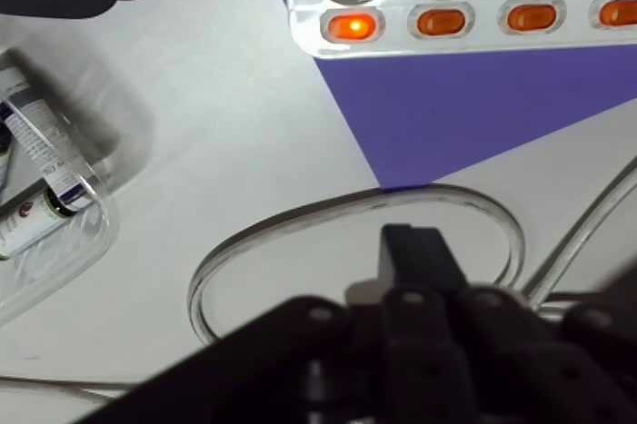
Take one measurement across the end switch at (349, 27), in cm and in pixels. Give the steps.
Physical span ~ 2.4 cm
Edge pixels: (326, 27), (376, 27)
Span in pixels = 376 - 326 = 50 px
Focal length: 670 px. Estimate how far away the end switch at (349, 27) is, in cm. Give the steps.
Depth = focal length * physical span / span in pixels = 670 * 2.4 / 50 = 32.2 cm
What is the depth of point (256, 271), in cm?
43.9
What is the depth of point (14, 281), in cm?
42.2
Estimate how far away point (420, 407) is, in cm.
9.0
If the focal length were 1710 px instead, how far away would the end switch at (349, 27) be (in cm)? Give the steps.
Depth = focal length * physical span / span in pixels = 1710 * 2.4 / 50 = 82.1 cm
